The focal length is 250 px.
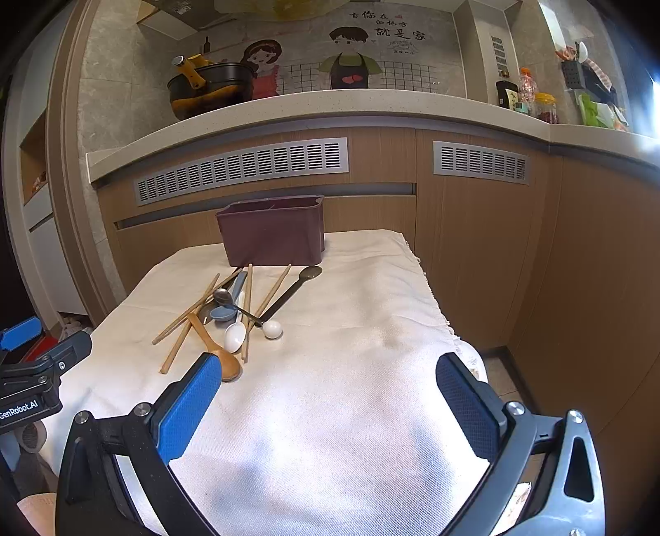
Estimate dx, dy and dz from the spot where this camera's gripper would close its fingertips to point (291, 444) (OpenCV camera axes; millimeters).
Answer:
(-29, 89, 34)

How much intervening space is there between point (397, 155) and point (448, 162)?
0.399ft

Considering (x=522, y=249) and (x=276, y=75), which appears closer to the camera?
(x=522, y=249)

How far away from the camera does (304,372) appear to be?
0.759 ft

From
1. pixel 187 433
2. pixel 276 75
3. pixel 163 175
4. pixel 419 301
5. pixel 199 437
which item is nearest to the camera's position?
pixel 187 433

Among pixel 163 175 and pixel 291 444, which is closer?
pixel 291 444

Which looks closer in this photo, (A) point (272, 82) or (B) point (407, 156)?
(B) point (407, 156)

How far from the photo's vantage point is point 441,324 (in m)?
0.275

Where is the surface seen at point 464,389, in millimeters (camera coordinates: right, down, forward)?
(52, 42, 80)

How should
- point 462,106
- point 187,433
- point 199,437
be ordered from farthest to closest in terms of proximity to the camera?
point 462,106
point 199,437
point 187,433

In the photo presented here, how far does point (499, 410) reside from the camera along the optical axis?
0.201ft

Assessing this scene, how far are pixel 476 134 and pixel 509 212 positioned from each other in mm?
222

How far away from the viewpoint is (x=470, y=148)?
464 millimetres

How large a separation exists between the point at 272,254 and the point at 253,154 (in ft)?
0.839

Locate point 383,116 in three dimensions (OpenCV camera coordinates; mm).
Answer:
(117, -348, 454)

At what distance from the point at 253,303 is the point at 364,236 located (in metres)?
0.288

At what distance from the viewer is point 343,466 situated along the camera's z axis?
14.4 centimetres

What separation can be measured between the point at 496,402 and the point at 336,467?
131 mm

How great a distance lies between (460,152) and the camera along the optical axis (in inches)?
18.62

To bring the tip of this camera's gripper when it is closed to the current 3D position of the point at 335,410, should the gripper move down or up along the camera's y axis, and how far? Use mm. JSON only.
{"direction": "down", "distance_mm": 71}

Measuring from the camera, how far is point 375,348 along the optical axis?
9.83 inches

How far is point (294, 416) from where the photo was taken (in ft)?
0.616

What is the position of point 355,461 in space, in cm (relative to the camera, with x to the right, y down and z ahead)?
(1.9, 13.0, 14.7)

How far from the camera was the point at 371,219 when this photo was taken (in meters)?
0.566

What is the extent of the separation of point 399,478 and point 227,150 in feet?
2.089

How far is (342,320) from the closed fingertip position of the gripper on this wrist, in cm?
17.1

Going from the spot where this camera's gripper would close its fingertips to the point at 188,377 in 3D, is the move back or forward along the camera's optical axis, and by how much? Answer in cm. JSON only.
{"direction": "back", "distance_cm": 4.3}
